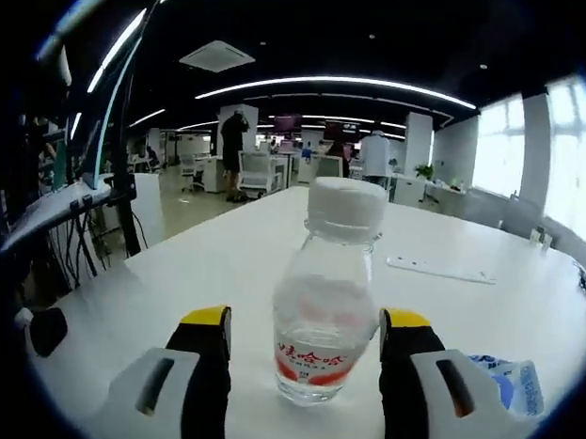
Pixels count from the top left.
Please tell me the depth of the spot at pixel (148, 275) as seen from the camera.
about 0.25 m

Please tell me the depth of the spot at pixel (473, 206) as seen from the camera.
about 1.38 m

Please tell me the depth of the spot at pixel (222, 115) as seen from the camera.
about 4.84 m

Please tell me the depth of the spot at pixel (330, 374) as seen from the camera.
about 0.08 m

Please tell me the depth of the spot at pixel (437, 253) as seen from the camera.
about 0.39 m

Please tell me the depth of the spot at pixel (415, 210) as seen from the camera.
about 0.78 m

